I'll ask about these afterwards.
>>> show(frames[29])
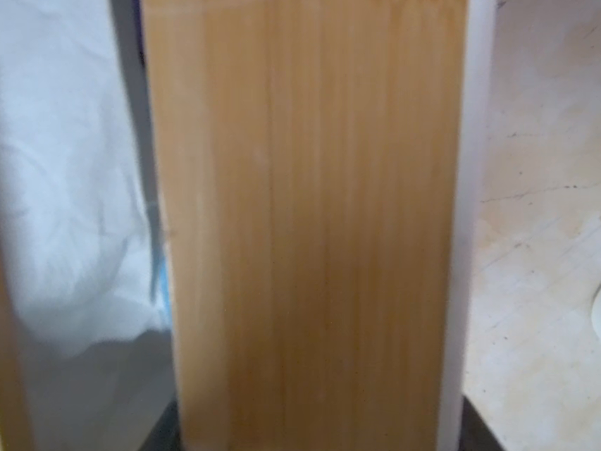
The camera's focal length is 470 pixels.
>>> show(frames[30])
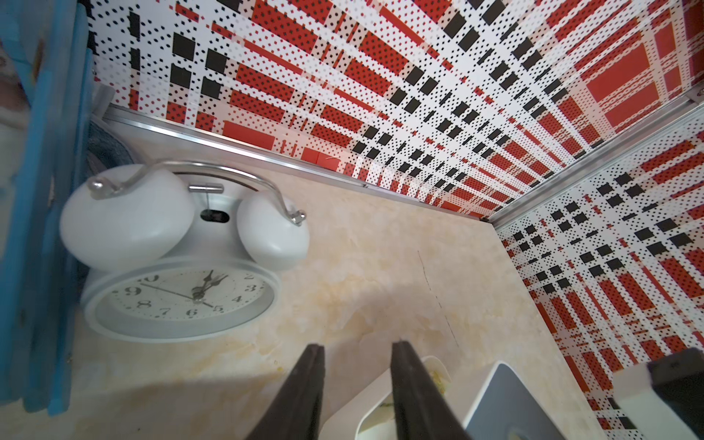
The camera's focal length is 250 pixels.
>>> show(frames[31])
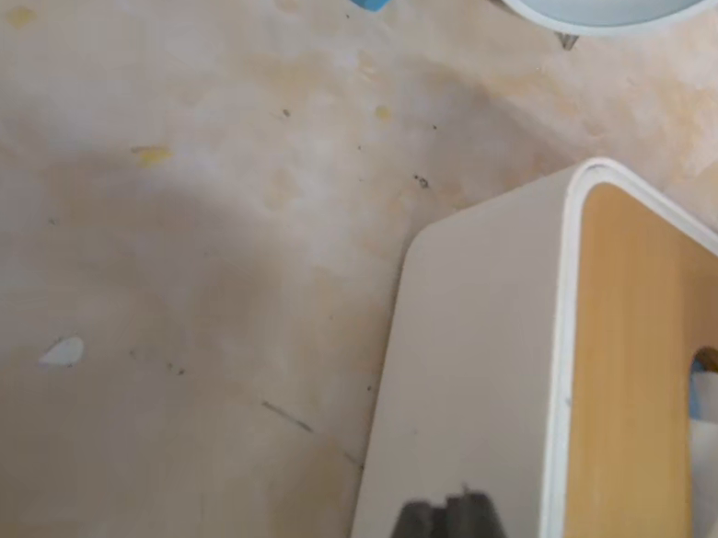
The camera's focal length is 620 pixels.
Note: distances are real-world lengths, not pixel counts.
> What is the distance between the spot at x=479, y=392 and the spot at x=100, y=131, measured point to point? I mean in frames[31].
9.4 centimetres
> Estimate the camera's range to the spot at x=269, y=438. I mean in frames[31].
14.7 centimetres
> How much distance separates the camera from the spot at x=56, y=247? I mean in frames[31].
12.9 centimetres
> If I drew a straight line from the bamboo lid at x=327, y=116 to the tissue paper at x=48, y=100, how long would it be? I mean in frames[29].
4.8 centimetres
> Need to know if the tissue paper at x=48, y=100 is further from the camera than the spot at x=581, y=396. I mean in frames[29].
no
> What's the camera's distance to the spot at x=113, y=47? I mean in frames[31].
14.0 centimetres
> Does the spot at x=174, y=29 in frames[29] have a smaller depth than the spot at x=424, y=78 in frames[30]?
yes
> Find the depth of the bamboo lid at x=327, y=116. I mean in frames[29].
7.0 centimetres
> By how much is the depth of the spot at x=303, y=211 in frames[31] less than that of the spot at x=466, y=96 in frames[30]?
23.0 centimetres
